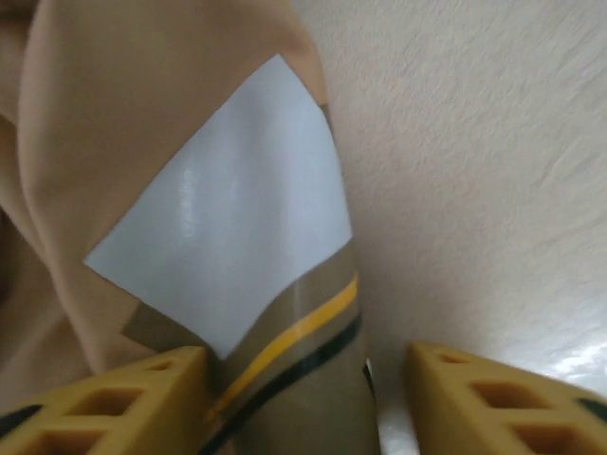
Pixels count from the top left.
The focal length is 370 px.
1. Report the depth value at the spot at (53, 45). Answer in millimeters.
77 mm.
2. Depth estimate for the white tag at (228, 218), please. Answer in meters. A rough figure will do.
0.08 m.
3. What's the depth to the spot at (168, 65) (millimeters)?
81 mm.
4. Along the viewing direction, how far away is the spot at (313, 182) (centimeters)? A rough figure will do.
8 cm.
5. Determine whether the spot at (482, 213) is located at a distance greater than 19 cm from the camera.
Nope.
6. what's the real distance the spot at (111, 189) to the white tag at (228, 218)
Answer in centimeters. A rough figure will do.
3 cm.
